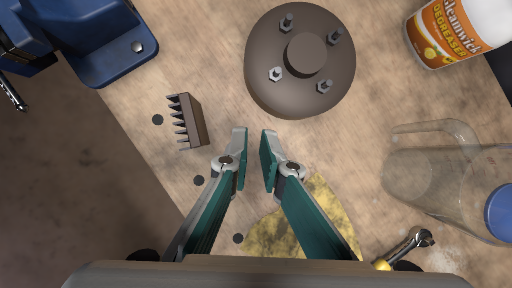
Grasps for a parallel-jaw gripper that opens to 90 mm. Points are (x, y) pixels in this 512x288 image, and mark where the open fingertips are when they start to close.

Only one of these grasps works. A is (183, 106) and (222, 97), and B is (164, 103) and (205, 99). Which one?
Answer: B

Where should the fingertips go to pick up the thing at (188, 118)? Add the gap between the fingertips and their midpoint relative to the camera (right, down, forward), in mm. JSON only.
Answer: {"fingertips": [[171, 126], [208, 119]], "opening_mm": 50, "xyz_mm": [-91, -29, 289]}

